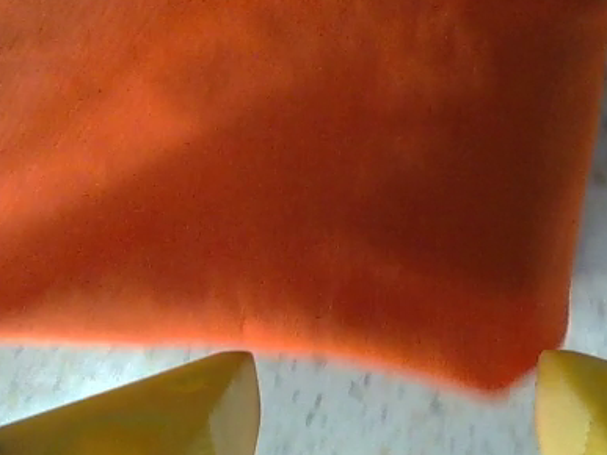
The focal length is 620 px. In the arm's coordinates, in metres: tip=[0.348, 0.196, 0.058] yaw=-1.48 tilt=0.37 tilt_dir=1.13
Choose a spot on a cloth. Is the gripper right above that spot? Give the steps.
Cloth: pixel (247, 43)
Going straight down, the gripper lands at: (439, 301)
Error right in the picture ≈ -0.042 m
Error up in the picture ≈ 0.047 m
Picture right, in the arm's axes = (cos(yaw), sin(yaw)) = (cos(-1.48), sin(-1.48)) = (0.091, -0.996)
Picture up, in the arm's axes = (-sin(yaw), cos(yaw)) = (0.996, 0.091)
Move = error right × picture right + error up × picture up = -0.042 × (0.091, -0.996) + 0.047 × (0.996, 0.091) = (0.043, 0.046) m
Goal = tip + move = (0.348, 0.196) + (0.043, 0.046) = (0.391, 0.242) m
Length of the move = √(0.043² + 0.046²) = 0.063 m
Lined up (within 0.02 m)? 0.063 ≥ 0.02, so no
